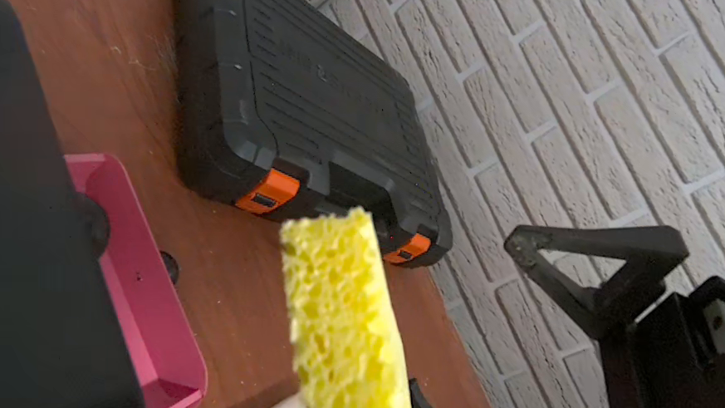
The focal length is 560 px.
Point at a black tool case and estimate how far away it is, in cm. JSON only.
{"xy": [303, 140], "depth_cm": 52.9}
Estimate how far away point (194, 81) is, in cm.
50.5
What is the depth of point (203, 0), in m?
0.532
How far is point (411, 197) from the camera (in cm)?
65.8
